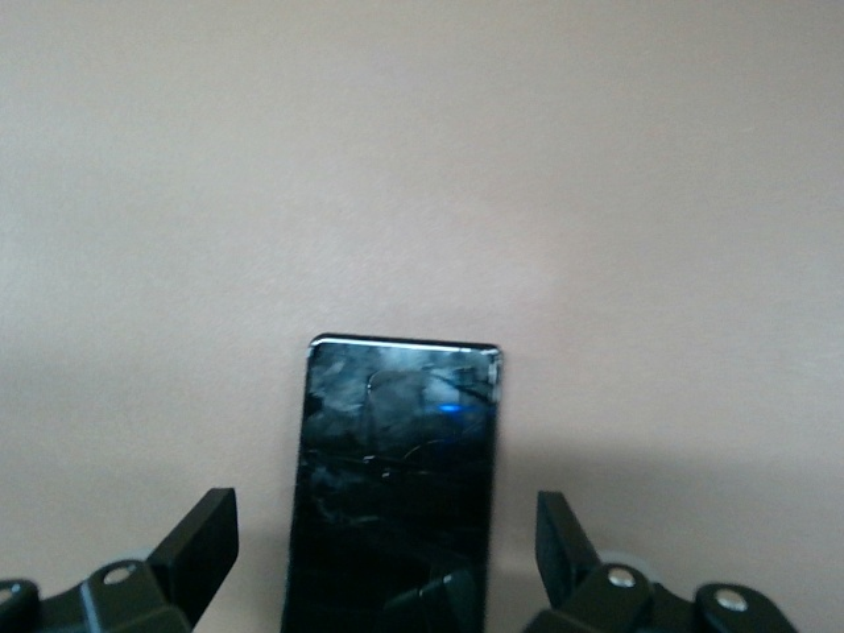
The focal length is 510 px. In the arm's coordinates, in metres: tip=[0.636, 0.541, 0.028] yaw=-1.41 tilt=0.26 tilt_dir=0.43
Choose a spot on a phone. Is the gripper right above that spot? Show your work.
Phone: pixel (397, 441)
Going straight down, the gripper lands at: (401, 488)
Offset right in the image ≈ -0.001 m
Offset up in the image ≈ 0.017 m
Image right, in the arm's axes = (cos(yaw), sin(yaw)) = (cos(-1.41), sin(-1.41)) = (0.160, -0.987)
Image up, in the arm's axes = (-sin(yaw), cos(yaw)) = (0.987, 0.160)
Move = offset right × image right + offset up × image up = -0.001 × (0.160, -0.987) + 0.017 × (0.987, 0.160) = (0.017, 0.004) m
Target = tip + move = (0.636, 0.541) + (0.017, 0.004) = (0.653, 0.545) m
Length of the move = √(0.017² + 0.004²) = 0.017 m
Lined up (within 0.02 m)? 0.017 < 0.02, so yes
